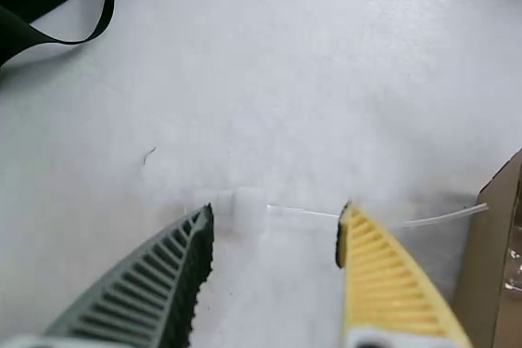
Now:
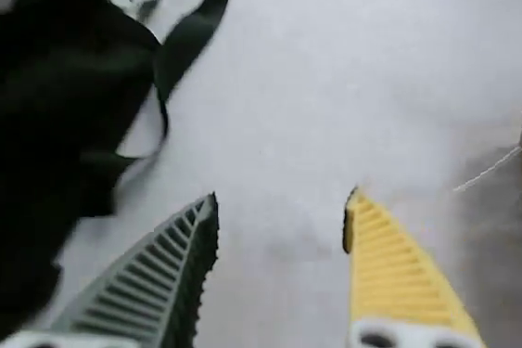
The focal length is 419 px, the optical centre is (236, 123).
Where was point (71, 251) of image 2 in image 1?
out of view
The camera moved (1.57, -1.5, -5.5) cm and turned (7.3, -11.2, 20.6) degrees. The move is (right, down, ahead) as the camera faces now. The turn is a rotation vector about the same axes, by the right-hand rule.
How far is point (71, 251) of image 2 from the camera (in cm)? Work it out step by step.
In image 1: out of view, so can't triangulate
Depth: about 31.4 cm
